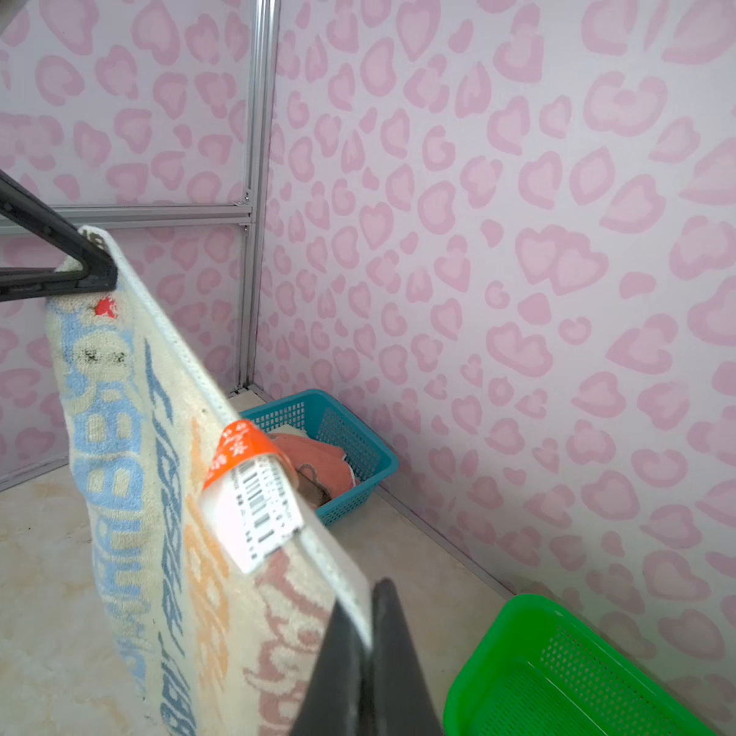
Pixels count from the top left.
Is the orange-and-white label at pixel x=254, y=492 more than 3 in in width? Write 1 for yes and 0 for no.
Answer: 0
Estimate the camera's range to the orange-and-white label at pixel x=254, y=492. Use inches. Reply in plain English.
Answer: From where the picture was taken, the orange-and-white label at pixel x=254, y=492 is about 4.2 in away.
